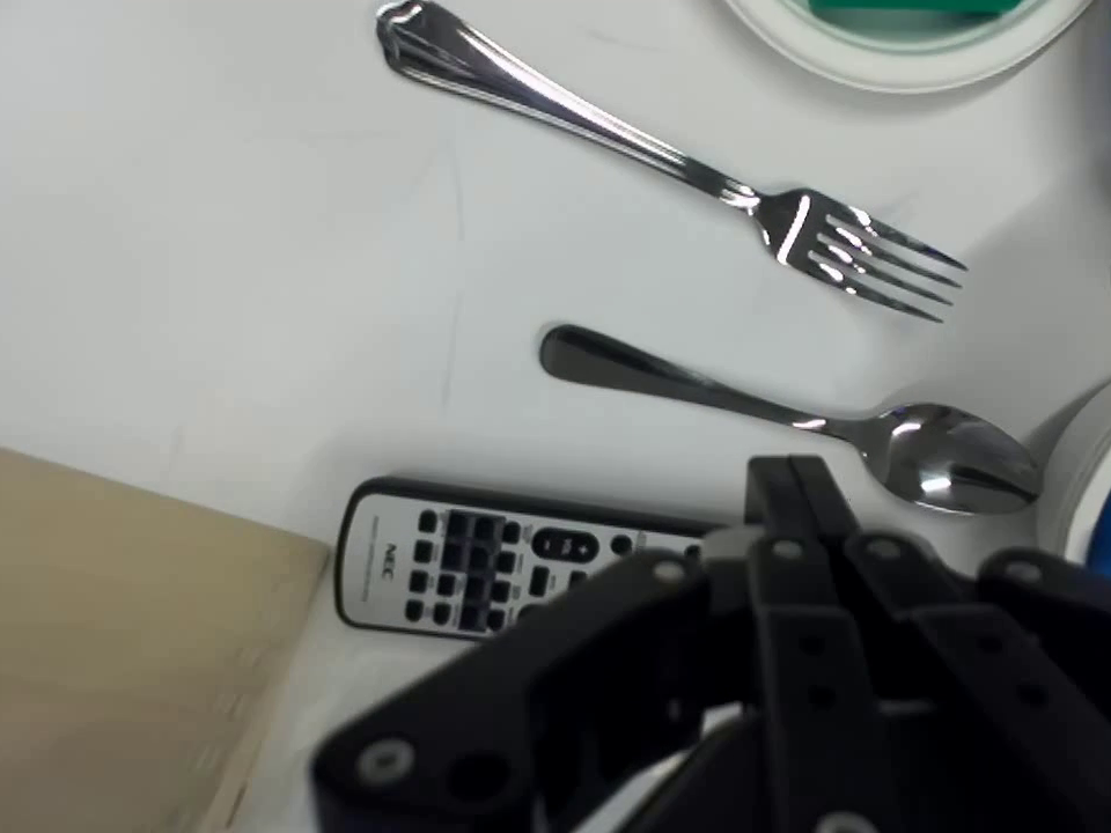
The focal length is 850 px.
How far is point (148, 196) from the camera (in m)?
0.243
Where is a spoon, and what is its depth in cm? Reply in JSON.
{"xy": [681, 383], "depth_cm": 27.8}
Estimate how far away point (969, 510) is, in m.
0.295
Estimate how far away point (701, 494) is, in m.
0.294
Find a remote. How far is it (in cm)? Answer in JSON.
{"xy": [426, 568], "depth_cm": 26.1}
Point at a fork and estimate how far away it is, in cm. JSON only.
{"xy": [623, 137], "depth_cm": 25.5}
